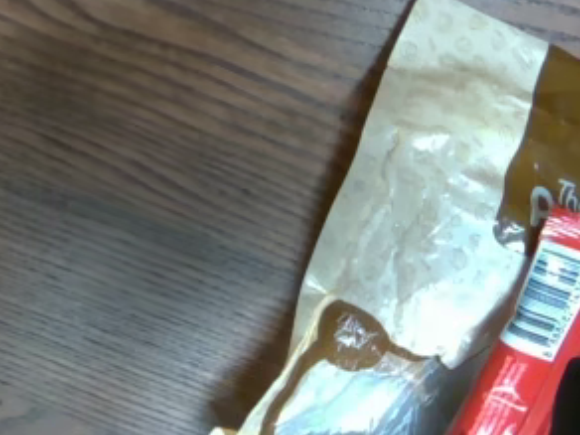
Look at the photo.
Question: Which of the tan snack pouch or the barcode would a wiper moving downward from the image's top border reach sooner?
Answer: the tan snack pouch

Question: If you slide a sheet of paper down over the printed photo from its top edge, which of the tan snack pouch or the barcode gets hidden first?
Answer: the tan snack pouch

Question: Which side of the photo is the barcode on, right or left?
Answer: right

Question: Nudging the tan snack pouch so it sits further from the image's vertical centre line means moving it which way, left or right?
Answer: right

